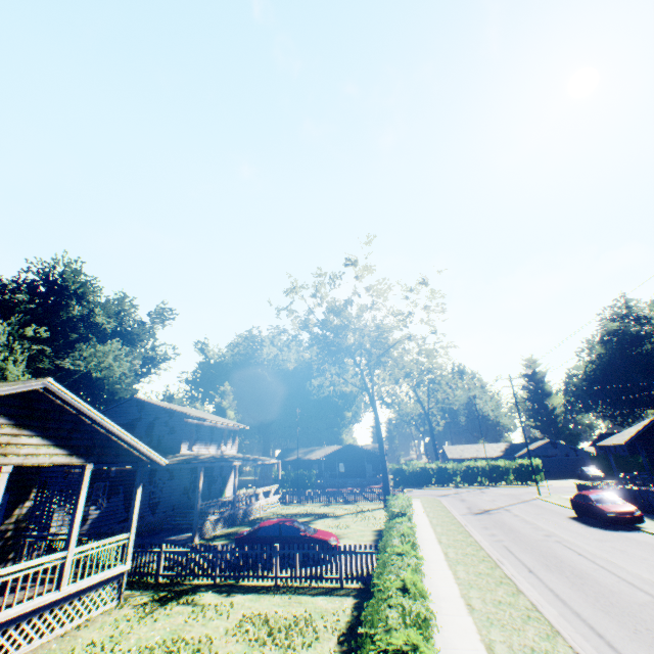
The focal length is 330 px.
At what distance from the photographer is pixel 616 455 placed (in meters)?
53.6

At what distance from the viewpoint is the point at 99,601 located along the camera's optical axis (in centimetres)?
1066

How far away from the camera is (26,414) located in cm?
907

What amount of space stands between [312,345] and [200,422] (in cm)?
1248

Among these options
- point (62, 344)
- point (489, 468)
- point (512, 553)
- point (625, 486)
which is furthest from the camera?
point (489, 468)

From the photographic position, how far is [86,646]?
8602 mm

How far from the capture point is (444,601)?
10.1m

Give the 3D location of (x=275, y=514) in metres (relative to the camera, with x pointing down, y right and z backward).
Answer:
(16.17, -4.45, -28.20)

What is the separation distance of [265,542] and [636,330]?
80700 millimetres

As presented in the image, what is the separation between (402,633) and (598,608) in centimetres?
891

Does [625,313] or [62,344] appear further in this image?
[625,313]

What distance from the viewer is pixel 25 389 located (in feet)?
28.3

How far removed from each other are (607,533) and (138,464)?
23494 mm

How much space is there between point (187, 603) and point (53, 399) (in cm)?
806

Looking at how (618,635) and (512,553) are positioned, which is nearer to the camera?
(618,635)

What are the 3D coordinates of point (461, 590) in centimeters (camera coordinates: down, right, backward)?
(872, 445, -1084)

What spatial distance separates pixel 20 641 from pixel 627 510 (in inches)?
1063

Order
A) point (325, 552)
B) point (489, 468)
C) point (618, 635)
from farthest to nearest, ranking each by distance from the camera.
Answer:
point (489, 468)
point (325, 552)
point (618, 635)

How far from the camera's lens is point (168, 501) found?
81.1 ft

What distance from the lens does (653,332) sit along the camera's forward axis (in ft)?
210

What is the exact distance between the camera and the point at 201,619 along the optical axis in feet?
32.2

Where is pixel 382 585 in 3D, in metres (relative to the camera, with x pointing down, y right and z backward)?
(5.36, 1.16, -6.80)

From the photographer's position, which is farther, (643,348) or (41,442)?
(643,348)
